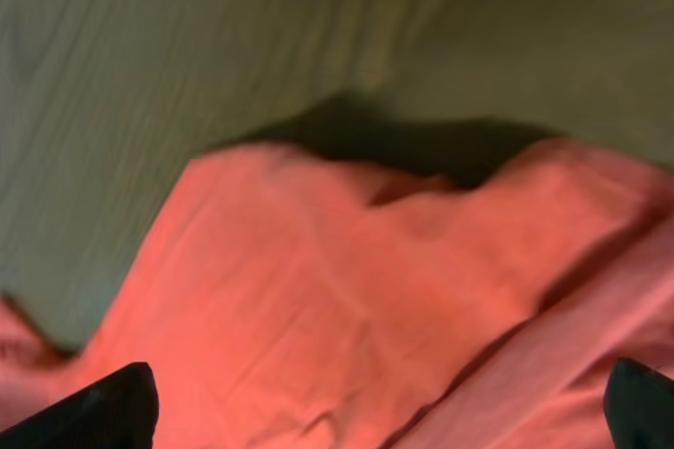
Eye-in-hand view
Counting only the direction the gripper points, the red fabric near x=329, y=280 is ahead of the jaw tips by eighteen centimetres.
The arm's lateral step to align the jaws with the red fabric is three centimetres to the left.
